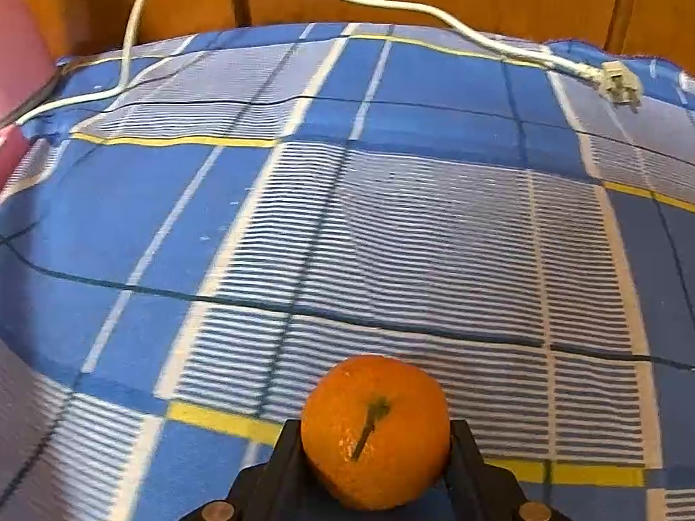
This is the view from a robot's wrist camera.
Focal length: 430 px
So how far away from us is the loose plug in this picture, in metres?
=> 0.242 m.
So how far away from us is the orange mandarin in this picture, in metres?
=> 0.096 m.
What would you say the width of the orange mandarin is, in metres?
=> 0.037 m.
